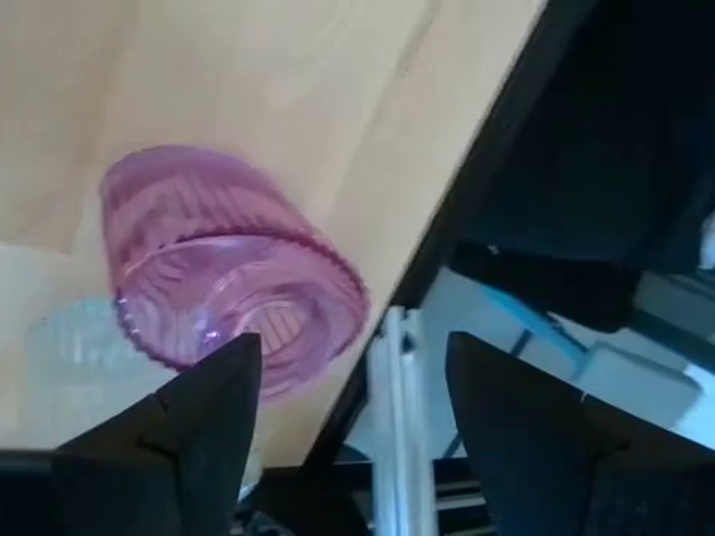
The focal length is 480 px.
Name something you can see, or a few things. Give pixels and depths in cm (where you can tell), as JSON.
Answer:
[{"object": "pink vase", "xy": [233, 276], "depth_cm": 11.4}, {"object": "clear vase", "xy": [73, 358]}]

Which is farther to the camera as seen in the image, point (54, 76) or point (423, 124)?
point (423, 124)

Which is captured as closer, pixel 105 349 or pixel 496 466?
pixel 496 466

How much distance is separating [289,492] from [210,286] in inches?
7.04

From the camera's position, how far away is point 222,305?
11.6cm

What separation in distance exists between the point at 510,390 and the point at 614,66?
403 mm

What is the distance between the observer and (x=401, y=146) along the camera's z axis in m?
0.196

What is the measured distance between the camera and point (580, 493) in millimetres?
65

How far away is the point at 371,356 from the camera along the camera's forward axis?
0.240 metres

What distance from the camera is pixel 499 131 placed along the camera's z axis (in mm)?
217

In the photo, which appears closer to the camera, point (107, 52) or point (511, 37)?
point (107, 52)

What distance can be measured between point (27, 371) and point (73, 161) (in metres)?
0.080

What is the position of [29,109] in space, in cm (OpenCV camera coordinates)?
(-9.3, -4.5, 12.8)

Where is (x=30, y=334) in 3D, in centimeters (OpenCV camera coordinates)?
(-11.3, 2.3, 15.7)

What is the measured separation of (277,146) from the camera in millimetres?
170

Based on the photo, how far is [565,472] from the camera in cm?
6.7

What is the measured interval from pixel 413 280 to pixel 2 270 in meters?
0.167

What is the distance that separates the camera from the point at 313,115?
6.75 inches
